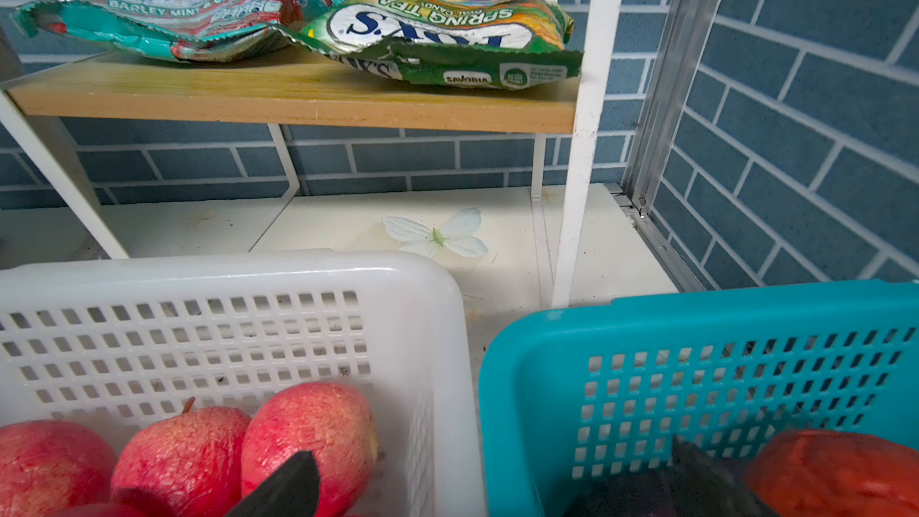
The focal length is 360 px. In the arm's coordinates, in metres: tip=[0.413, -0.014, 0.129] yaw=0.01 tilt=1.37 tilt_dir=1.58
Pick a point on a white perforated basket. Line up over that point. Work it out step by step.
White perforated basket: pixel (101, 341)
Going straight down, the gripper lands at: (483, 490)
Gap right in the image: about -0.181 m
Gap up in the image: about 0.069 m
Image right, in the arm's axes = (cos(yaw), sin(yaw)) = (cos(0.01), sin(0.01)) = (1.000, 0.010)
Image up, in the arm's axes = (-sin(yaw), cos(yaw)) = (-0.010, 1.000)
Move = gap right * image right + gap up * image up = -0.181 * (1.000, 0.010) + 0.069 * (-0.010, 1.000) = (-0.182, 0.067) m
Goal = tip + move = (0.413, -0.014) + (-0.182, 0.067) = (0.231, 0.053) m
Distance to move = sqrt((-0.182)^2 + 0.067^2) = 0.194 m
Already lined up (within 0.02 m)? 0.194 >= 0.02, so no
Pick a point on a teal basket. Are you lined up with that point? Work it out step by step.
Teal basket: pixel (720, 367)
Going straight down, the gripper lands at: (483, 490)
Gap right in the image: about 0.110 m
Gap up in the image: about 0.057 m
Image right, in the arm's axes = (cos(yaw), sin(yaw)) = (cos(0.01), sin(0.01)) = (1.000, 0.010)
Image up, in the arm's axes = (-sin(yaw), cos(yaw)) = (-0.010, 1.000)
Move = gap right * image right + gap up * image up = 0.110 * (1.000, 0.010) + 0.057 * (-0.010, 1.000) = (0.109, 0.058) m
Goal = tip + move = (0.413, -0.014) + (0.109, 0.058) = (0.522, 0.044) m
Distance to move = sqrt(0.109^2 + 0.058^2) = 0.123 m
Lined up (within 0.02 m)? 0.123 >= 0.02, so no
